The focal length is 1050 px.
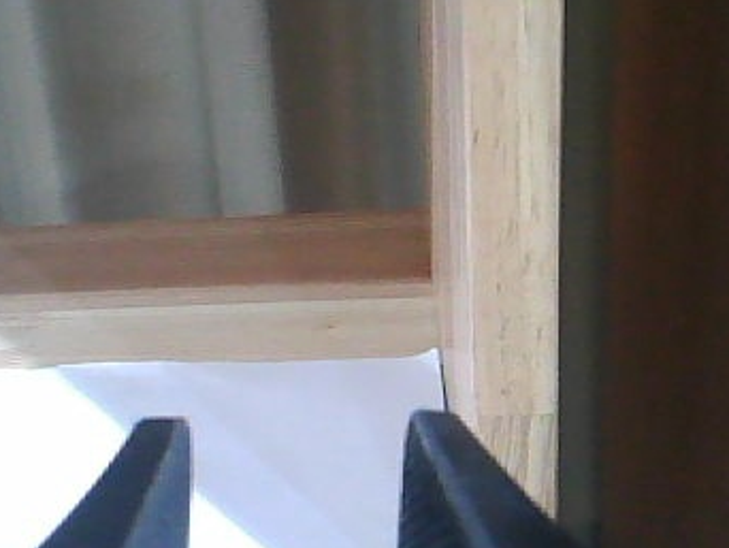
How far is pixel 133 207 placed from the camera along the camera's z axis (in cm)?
67.9

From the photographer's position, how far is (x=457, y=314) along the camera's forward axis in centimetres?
24.4

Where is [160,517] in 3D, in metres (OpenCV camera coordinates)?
(-0.022, 0.026, 0.115)

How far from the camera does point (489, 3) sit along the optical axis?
18.2 cm

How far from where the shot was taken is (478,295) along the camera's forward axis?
209 mm

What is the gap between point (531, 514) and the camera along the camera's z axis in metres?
0.10

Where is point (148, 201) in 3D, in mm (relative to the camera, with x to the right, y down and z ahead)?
(-141, -47, 678)

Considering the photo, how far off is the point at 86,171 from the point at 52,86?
58 mm

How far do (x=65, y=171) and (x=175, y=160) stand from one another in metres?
0.07

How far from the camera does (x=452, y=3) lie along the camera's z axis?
0.19m

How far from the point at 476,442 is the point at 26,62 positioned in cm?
58.4

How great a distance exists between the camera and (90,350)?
417 mm

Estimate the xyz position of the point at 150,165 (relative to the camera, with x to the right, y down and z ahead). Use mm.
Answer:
(-137, -70, 668)

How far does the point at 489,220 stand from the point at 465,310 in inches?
1.01

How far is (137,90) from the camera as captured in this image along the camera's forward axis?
650 mm

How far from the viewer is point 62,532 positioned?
0.310ft
